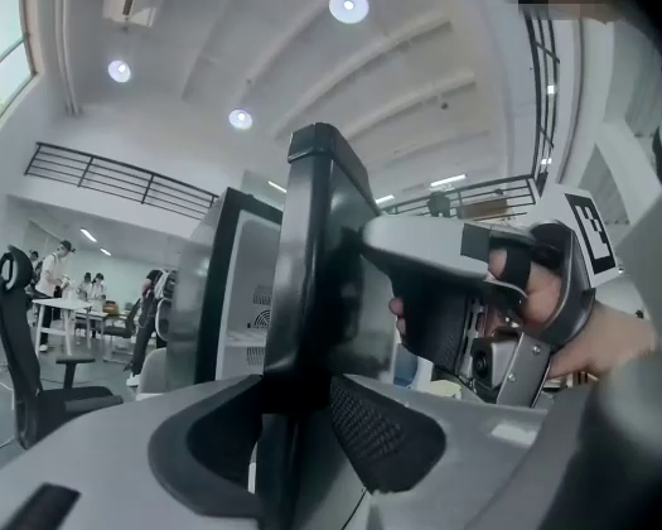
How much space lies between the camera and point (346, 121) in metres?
4.983

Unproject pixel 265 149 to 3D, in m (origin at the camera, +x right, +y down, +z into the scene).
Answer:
(-2.023, -3.820, 5.520)

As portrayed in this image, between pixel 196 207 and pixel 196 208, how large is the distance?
0.103 feet

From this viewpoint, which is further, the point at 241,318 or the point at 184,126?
the point at 184,126

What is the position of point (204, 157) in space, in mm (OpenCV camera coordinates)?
(-3238, -2970, 4078)

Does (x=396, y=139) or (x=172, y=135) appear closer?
(x=172, y=135)

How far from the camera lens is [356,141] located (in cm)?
554.0

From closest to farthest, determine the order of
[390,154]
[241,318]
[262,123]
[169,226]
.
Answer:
[241,318] < [169,226] < [262,123] < [390,154]

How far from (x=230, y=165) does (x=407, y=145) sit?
17.885ft

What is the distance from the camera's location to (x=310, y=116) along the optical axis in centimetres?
479.4

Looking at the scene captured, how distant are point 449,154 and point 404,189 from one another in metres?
2.037

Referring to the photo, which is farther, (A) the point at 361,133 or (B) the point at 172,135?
(A) the point at 361,133

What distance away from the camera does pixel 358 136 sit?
5.375 meters

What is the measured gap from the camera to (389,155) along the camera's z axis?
591.3cm

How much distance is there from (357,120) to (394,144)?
140.9cm

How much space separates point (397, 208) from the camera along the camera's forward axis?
15.403 feet

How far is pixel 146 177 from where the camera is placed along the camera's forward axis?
2.955 meters

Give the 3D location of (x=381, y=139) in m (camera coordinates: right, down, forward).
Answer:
(1.646, -3.894, 5.434)

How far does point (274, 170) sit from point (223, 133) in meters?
1.967

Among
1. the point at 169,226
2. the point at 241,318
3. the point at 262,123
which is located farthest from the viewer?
the point at 262,123

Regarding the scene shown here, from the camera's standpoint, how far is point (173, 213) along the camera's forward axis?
3.410 meters

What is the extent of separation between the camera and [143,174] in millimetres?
2876

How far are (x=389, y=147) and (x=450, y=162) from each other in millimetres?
2188
